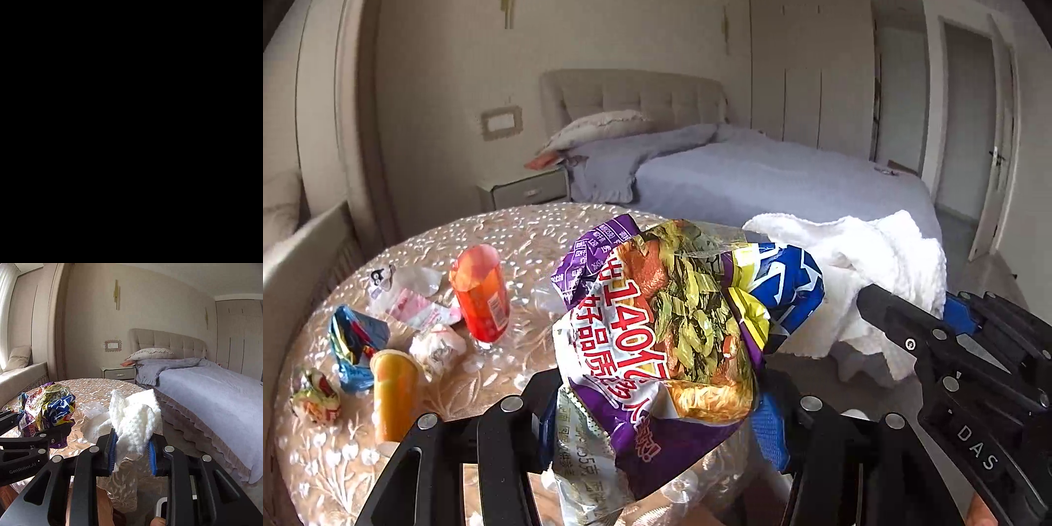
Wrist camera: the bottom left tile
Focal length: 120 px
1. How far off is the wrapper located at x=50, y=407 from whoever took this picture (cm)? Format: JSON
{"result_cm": 11.2}
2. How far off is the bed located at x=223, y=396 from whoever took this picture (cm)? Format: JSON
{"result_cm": 64.1}
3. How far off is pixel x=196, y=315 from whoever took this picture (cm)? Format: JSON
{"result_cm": 213.7}
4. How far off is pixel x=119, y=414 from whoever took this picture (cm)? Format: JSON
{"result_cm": 10.7}
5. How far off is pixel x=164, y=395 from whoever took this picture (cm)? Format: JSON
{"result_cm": 119.8}
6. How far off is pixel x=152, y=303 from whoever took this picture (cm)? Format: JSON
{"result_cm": 178.6}
